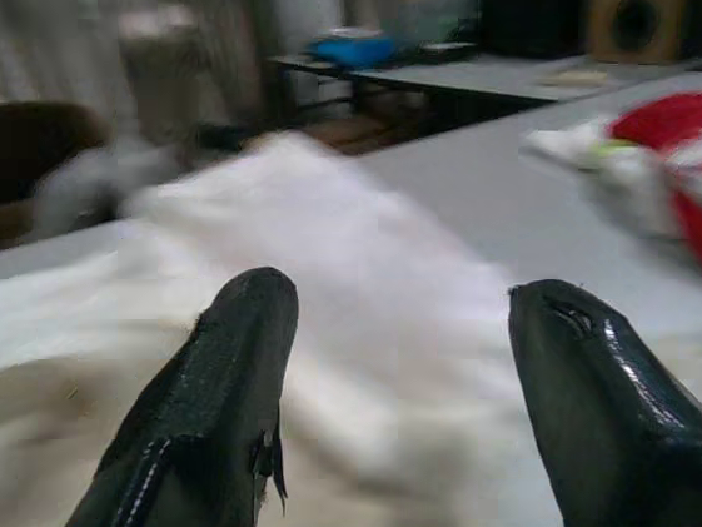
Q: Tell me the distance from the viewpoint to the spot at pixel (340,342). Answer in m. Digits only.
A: 0.168
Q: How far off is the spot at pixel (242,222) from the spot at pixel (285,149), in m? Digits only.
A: 0.055
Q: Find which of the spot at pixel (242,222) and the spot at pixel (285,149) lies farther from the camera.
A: spot at pixel (285,149)
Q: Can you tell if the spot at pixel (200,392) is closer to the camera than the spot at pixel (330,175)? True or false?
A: true
